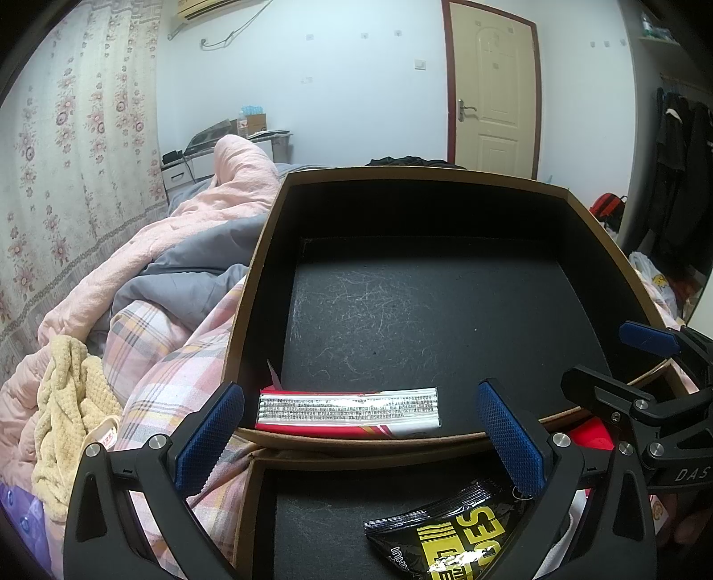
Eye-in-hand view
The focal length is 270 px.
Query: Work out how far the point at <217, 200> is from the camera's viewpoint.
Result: ~436 mm
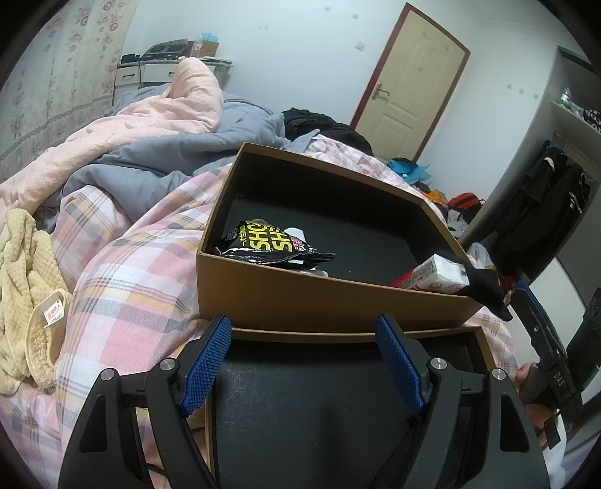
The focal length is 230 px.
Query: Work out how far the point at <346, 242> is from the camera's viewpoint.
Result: ~325 mm
